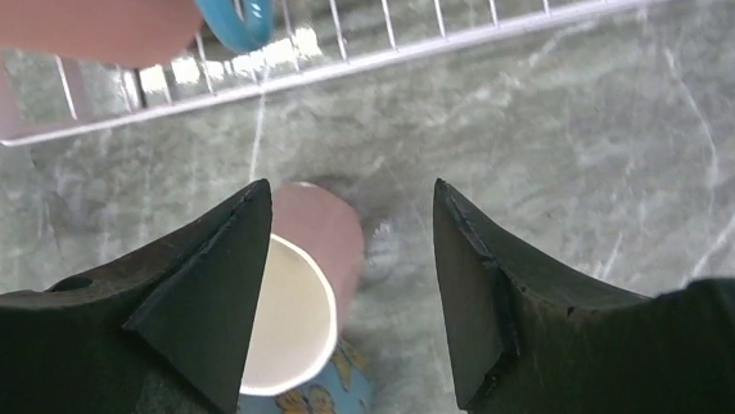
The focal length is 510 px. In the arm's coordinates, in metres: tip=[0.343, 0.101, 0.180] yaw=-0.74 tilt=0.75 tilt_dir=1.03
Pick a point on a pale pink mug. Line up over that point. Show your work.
Pale pink mug: at (300, 304)
Spot straight below the gripper: (412, 123)
Error right in the image: about -0.054 m
Error up in the image: about -0.093 m
Image right, in the arm's axes = (cos(yaw), sin(yaw)) = (cos(-0.74), sin(-0.74)) = (0.738, -0.674)
Image up, in the arm's axes = (-sin(yaw), cos(yaw)) = (0.674, 0.738)
Move = error right * image right + error up * image up = -0.054 * (0.738, -0.674) + (-0.093) * (0.674, 0.738) = (-0.103, -0.032) m
New position = tip + move = (0.343, 0.101) + (-0.103, -0.032) = (0.240, 0.069) m
Distance to move = sqrt((-0.103)^2 + (-0.032)^2) = 0.108 m
Lined up already (within 0.02 m)? 0.108 >= 0.02, so no
